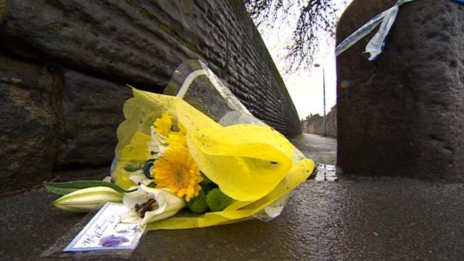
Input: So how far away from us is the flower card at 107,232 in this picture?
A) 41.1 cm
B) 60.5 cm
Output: A
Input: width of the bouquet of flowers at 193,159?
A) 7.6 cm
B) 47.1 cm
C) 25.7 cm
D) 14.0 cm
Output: C
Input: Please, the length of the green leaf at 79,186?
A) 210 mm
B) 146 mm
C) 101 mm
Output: B
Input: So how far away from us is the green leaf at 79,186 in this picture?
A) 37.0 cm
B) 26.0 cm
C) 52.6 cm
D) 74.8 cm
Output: C
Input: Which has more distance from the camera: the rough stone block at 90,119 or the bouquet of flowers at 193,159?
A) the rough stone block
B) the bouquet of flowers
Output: A
